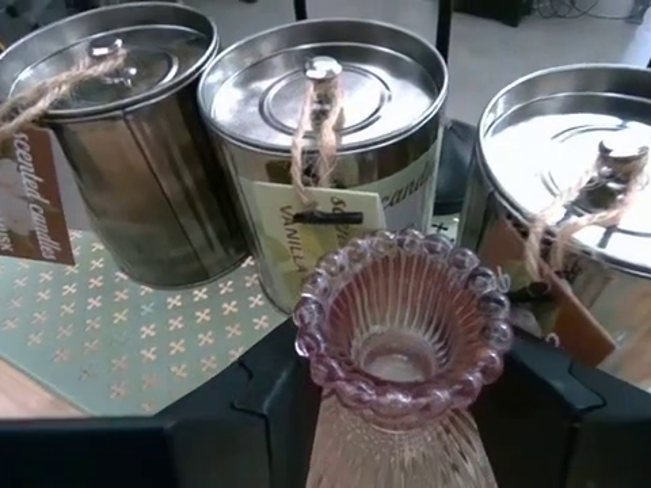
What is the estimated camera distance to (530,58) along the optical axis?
79.50 inches

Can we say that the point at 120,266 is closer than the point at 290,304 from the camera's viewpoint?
No

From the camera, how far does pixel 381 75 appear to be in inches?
5.57

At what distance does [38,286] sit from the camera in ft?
0.681

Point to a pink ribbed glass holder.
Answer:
(402,319)

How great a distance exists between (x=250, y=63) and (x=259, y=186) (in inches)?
2.15

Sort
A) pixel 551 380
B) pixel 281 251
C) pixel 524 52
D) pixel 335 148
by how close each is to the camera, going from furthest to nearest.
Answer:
1. pixel 524 52
2. pixel 281 251
3. pixel 335 148
4. pixel 551 380

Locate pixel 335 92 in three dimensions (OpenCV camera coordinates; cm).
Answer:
(0.3, -4.4, 12.9)

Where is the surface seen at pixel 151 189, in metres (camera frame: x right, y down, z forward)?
(-0.060, -0.019, 0.155)

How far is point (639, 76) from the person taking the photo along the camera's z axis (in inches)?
4.64

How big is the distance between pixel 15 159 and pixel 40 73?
0.126 feet

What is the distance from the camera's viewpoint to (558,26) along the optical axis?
7.189ft

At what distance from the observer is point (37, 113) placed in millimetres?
131

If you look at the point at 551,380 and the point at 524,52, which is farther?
the point at 524,52

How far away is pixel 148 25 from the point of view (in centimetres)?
17.1

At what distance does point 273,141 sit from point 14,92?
9.2cm

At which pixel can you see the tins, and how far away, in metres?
[141,183], 0.153 metres

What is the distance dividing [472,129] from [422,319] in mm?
158

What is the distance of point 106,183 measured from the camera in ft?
0.492
